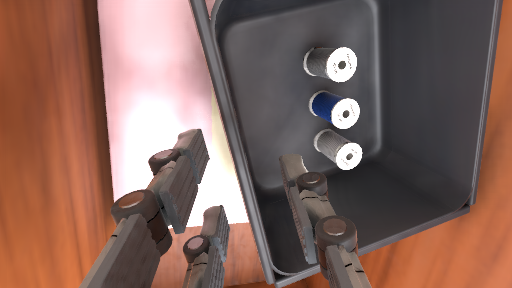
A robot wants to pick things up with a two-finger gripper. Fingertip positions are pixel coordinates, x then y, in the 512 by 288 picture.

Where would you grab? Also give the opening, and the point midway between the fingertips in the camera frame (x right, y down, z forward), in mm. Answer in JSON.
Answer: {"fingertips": [[319, 164], [347, 127]], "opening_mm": 50, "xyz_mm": [85, 2, 297]}

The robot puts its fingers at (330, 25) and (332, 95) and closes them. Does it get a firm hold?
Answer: No

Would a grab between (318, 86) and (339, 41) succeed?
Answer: Yes

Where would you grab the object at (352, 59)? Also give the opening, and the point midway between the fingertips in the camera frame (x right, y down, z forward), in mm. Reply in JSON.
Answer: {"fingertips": [[321, 85], [327, 38]], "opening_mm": 44, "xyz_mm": [66, -78, 262]}

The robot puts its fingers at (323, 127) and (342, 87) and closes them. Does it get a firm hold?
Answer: Yes

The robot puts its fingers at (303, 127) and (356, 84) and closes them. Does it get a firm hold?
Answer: Yes

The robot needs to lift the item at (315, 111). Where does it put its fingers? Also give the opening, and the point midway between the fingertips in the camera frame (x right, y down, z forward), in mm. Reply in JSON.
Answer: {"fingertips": [[319, 129], [341, 83]], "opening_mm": 51, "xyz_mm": [76, -38, 280]}

